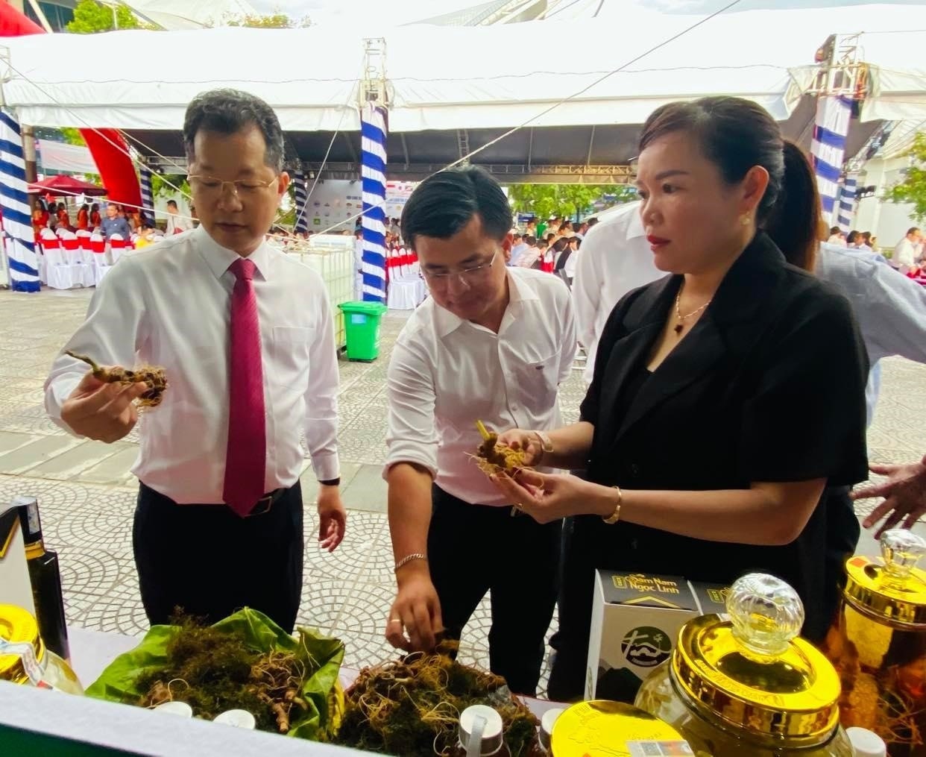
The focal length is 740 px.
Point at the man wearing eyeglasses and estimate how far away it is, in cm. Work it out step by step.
Pixel: (216, 382)
Edge pixels: (216, 94), (216, 620)
Size in the image = 620 - 94 = 526 px
True size ≈ 93.9 cm
Depth = focal length × true size / size in the image = 740 × 93.9 / 526 = 132.1 cm
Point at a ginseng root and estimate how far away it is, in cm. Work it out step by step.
Pixel: (131, 377)
Edge pixels: (65, 353), (163, 390)
Size in the image = √((163 - 65)² + (390 - 353)²) = 105 px
True size ≈ 15.5 cm
Depth = focal length × true size / size in the image = 740 × 15.5 / 105 = 109.2 cm
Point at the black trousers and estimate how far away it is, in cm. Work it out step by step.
Pixel: (500, 573)
Edge pixels: (435, 485), (535, 691)
Size in the image = √((535 - 435)² + (691 - 485)²) = 229 px
True size ≈ 43.4 cm
Depth = focal length × true size / size in the image = 740 × 43.4 / 229 = 140.2 cm
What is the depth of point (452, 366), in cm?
131.9
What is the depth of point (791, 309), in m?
0.939
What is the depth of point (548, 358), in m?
1.391
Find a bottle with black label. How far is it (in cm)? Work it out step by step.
Pixel: (43, 578)
Edge pixels: (25, 497), (62, 658)
Size in the image = √((62 - 25)² + (658 - 497)²) = 165 px
True size ≈ 21.1 cm
Depth = focal length × true size / size in the image = 740 × 21.1 / 165 = 94.6 cm
